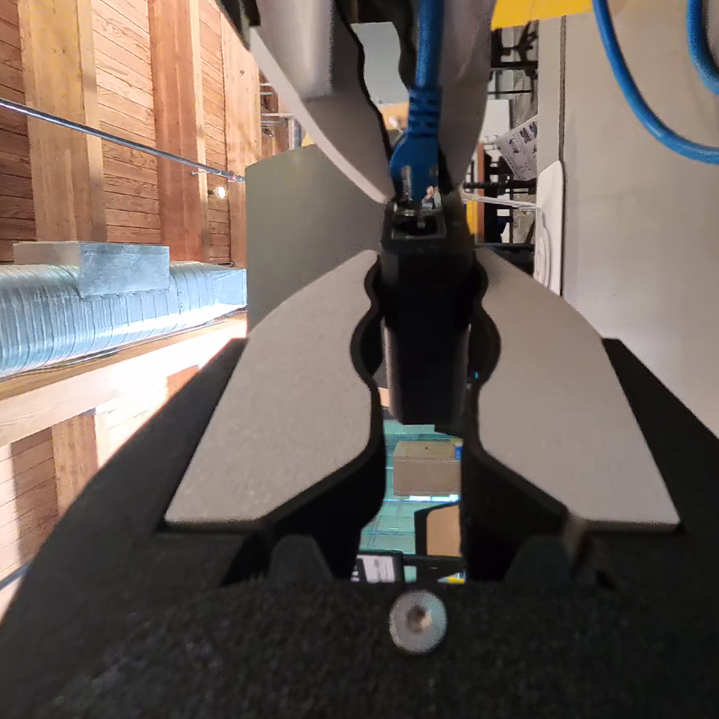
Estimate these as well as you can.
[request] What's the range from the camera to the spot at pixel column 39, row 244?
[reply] 245.3 cm
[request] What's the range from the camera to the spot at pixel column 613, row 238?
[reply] 29.8 cm
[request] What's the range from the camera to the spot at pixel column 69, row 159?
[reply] 307.7 cm
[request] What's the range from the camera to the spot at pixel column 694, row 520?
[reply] 6.0 cm
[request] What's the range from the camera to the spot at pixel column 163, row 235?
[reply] 441.8 cm
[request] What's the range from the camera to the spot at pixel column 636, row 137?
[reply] 24.9 cm
